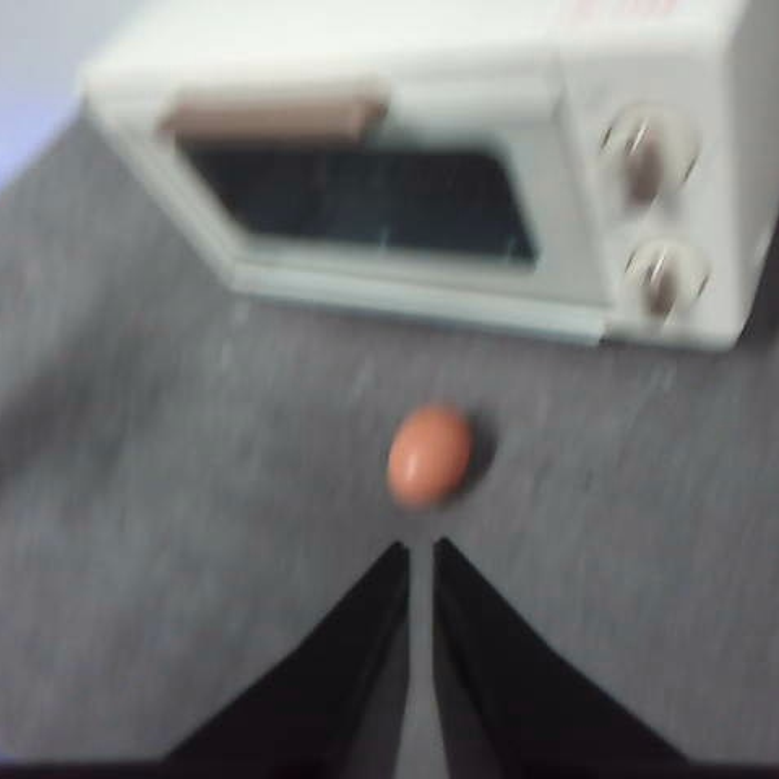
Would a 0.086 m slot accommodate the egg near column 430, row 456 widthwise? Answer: yes
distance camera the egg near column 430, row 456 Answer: roughly 0.388 m
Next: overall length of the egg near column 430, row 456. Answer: roughly 0.060 m
